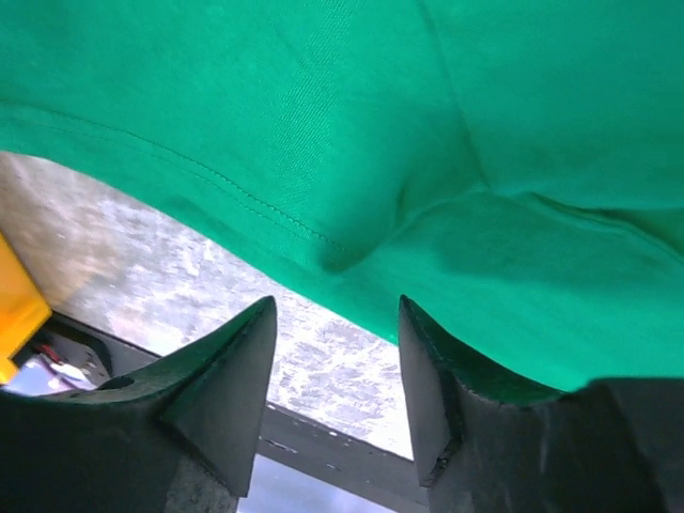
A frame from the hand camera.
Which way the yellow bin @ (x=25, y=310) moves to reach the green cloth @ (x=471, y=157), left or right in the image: right.
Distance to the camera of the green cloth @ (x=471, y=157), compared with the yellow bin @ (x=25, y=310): closer.
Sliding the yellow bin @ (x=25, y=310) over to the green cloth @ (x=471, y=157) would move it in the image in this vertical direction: up.
